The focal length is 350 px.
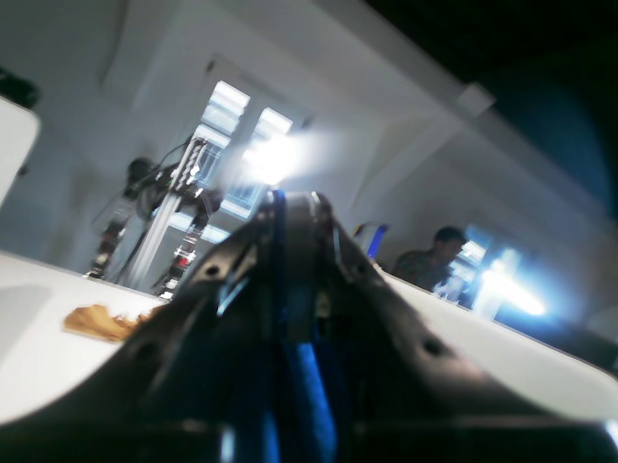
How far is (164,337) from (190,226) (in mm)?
1688

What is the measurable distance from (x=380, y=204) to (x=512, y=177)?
1348mm

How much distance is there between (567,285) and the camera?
3677 millimetres

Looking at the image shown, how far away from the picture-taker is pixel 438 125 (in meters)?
3.102

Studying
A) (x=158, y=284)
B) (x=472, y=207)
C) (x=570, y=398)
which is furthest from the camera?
(x=472, y=207)

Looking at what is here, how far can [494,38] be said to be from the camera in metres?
2.542

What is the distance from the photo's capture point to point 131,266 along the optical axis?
150.5 centimetres

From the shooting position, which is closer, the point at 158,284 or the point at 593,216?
the point at 158,284

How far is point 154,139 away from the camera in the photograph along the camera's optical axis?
8.321 feet

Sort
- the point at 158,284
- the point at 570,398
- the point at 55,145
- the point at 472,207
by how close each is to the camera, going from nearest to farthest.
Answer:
the point at 570,398 → the point at 158,284 → the point at 55,145 → the point at 472,207

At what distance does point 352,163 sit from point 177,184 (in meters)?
1.716

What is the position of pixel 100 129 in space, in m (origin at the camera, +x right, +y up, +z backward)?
(-1.497, 0.732, -2.436)

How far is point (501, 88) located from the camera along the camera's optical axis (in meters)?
2.894

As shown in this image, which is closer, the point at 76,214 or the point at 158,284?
the point at 158,284

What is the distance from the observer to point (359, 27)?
2.788m

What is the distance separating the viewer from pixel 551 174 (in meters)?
3.449

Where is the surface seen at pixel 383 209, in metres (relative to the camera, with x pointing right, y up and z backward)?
(0.635, 0.190, -3.061)

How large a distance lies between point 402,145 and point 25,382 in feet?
9.674

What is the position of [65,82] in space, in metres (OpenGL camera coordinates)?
(-1.703, 1.041, -2.351)

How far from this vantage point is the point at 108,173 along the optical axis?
8.113 feet

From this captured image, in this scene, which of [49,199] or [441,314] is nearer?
[441,314]

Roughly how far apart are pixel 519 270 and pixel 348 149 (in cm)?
209.8

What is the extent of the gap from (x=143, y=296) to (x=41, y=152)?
180.5 cm
